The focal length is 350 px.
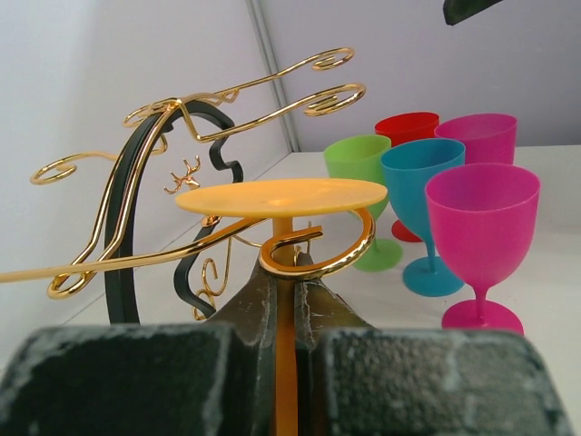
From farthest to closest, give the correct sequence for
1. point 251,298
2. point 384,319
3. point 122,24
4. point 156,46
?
point 156,46, point 122,24, point 384,319, point 251,298

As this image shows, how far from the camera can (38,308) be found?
564 mm

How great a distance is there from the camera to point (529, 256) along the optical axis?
0.429 meters

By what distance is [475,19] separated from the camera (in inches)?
25.94

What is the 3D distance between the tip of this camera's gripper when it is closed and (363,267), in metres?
0.361

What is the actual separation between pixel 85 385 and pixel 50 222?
65.1cm

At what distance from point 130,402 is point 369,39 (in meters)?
0.875

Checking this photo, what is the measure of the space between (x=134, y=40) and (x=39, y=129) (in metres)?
0.239

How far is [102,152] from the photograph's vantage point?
0.621 meters

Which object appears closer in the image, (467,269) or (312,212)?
(312,212)

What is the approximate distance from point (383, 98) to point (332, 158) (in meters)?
0.466

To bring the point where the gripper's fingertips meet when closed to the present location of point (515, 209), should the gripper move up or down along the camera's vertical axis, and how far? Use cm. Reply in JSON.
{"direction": "up", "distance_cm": 2.5}

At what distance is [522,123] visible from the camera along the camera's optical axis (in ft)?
2.313

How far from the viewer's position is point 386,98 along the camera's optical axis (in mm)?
830

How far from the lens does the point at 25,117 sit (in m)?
0.525

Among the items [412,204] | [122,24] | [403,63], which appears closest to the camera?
[412,204]

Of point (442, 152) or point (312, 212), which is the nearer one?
point (312, 212)

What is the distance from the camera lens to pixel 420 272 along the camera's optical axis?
0.452m

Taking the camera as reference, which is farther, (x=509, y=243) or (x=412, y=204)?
(x=412, y=204)

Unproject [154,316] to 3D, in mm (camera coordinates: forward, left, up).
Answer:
(521, 205, -145)

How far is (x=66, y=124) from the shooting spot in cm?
56.9

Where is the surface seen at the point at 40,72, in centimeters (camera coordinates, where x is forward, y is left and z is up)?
(53.3, 38.6, 22.3)

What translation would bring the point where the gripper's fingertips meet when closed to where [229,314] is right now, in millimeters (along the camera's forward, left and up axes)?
(-65, 13, -5)

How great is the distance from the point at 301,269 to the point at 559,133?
79.1cm

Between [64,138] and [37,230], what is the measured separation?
0.152 m

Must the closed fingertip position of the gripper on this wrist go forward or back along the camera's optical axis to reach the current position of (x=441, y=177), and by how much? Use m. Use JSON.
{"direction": "forward", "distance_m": 0.170}

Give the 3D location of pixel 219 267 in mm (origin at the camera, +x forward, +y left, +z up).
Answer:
(591, 124, -82)
